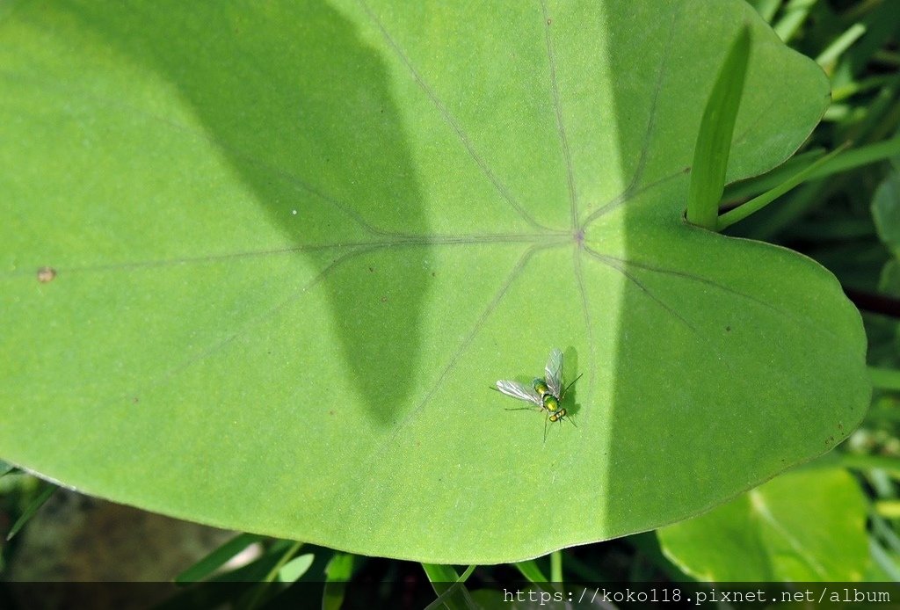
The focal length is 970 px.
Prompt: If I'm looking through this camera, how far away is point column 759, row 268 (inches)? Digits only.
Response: 4.6

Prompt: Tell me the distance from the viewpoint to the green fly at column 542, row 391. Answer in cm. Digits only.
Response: 11.4

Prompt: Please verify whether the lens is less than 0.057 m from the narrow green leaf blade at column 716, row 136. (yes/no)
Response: no

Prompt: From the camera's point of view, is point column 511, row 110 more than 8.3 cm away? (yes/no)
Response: yes

